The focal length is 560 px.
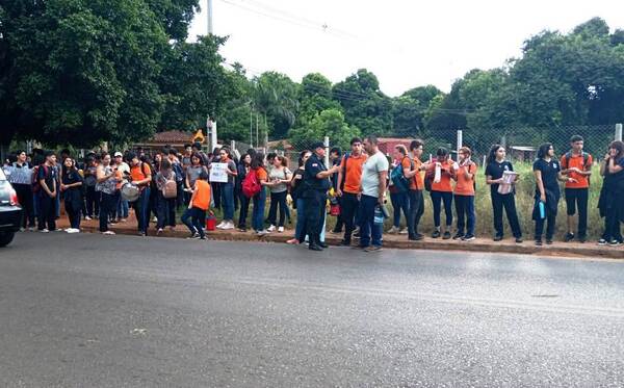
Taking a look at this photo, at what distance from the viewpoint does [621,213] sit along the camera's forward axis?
32.1 feet

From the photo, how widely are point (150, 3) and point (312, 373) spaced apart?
15762mm

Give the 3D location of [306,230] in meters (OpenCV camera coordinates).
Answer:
(-0.11, 0.68, 10.48)

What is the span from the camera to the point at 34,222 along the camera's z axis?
13414 millimetres

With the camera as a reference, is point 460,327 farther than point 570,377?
Yes

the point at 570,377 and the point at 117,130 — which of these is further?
the point at 117,130

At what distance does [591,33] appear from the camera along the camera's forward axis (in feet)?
163

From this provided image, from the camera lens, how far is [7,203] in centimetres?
995

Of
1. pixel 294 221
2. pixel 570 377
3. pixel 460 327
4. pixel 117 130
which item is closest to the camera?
pixel 570 377

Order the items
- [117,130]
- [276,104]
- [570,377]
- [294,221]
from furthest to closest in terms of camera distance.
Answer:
1. [276,104]
2. [117,130]
3. [294,221]
4. [570,377]

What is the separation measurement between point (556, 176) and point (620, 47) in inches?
1661

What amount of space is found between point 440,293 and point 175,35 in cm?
1588

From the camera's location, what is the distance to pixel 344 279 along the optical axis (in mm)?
7293

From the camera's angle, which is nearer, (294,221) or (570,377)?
(570,377)

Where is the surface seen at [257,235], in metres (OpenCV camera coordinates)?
(-1.12, 0.85, 11.52)

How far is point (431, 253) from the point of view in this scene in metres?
9.65

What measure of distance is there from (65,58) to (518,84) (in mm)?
39755

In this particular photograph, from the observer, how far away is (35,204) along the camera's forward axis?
13.2m

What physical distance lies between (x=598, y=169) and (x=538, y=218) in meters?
3.84

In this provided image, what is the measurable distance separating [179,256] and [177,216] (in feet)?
17.1

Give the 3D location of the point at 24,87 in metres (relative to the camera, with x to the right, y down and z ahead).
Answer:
(-7.15, -2.64, 13.95)

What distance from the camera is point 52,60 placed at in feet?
43.7

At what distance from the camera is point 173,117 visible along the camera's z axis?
708 inches
